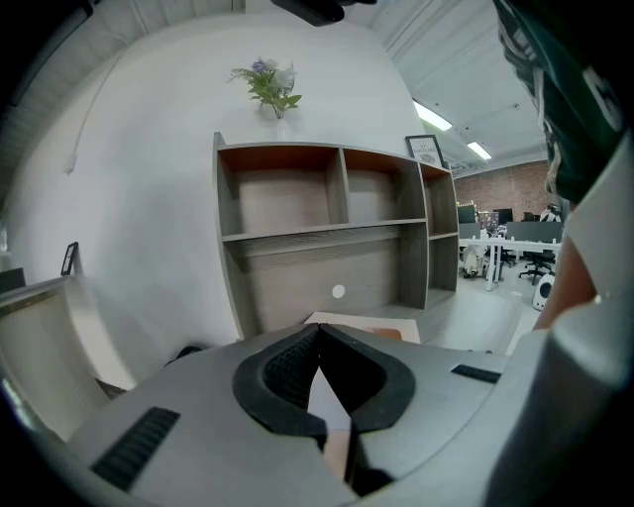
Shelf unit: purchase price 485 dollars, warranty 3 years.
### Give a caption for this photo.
A gripper's-eye view of an empty wooden shelf unit against a white wall, with an office in the background.

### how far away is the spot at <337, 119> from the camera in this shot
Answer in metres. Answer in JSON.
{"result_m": 0.470}

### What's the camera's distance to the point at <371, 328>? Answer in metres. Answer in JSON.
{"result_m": 0.355}

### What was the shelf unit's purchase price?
The shelf unit's purchase price was 485 dollars.

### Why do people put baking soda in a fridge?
It helps absorb unpleasant odors.

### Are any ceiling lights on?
Yes, in the background.

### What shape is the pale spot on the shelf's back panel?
Round.

